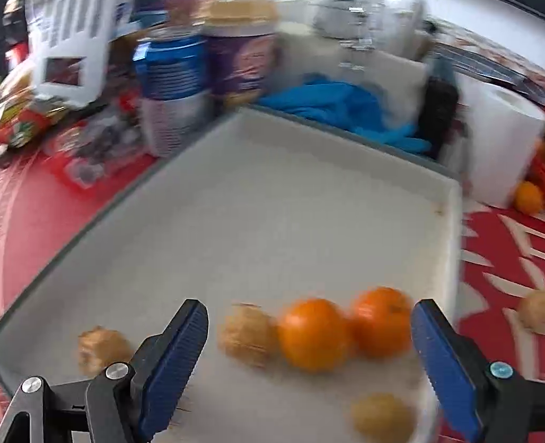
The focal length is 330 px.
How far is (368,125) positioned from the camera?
0.283 meters

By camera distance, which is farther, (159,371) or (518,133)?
(518,133)

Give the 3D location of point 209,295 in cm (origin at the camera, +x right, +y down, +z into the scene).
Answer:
(-3.6, 4.2, 18.1)

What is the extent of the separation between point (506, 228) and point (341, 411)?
0.223 meters

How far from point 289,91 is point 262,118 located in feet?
0.119

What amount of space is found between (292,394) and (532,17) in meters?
1.982

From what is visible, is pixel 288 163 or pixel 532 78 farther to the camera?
pixel 532 78

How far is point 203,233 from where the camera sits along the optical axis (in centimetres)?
21.5

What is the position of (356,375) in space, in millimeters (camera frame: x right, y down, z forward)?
(41, 79, 149)

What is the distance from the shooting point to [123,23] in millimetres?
330

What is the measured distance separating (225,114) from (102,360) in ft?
0.709

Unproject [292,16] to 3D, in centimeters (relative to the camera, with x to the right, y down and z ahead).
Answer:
(1.6, -22.0, 30.1)

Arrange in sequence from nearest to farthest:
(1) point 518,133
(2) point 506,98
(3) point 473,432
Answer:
(3) point 473,432 → (1) point 518,133 → (2) point 506,98

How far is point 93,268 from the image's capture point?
0.181 meters

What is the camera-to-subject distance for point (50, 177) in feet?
0.852

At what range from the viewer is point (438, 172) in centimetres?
23.4

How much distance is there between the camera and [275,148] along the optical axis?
0.951ft

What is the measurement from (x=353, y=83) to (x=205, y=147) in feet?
0.481

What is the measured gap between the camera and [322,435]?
127 millimetres

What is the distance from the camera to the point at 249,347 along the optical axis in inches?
5.58

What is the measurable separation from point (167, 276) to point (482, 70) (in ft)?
5.132

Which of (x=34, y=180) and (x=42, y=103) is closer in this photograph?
(x=34, y=180)

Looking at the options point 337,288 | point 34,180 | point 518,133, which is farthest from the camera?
point 34,180
